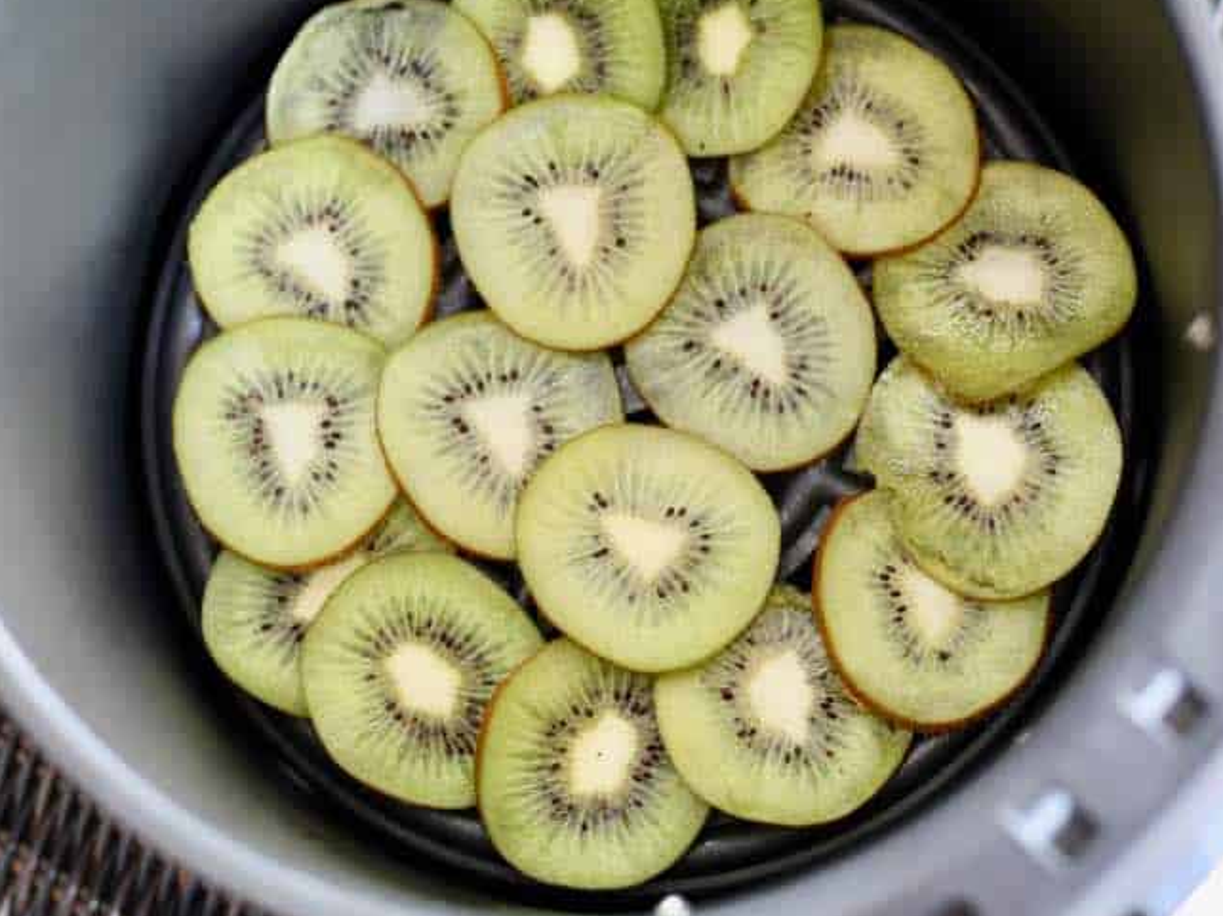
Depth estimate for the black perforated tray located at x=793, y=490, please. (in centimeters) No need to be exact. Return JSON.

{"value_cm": 45}

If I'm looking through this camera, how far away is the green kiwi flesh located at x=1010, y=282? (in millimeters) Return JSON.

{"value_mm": 433}

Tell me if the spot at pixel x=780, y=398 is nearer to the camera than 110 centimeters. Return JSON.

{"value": true}

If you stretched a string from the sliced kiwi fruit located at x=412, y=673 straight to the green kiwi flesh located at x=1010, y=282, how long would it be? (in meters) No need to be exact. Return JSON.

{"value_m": 0.14}

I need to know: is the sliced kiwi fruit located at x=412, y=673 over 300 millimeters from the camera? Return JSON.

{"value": true}

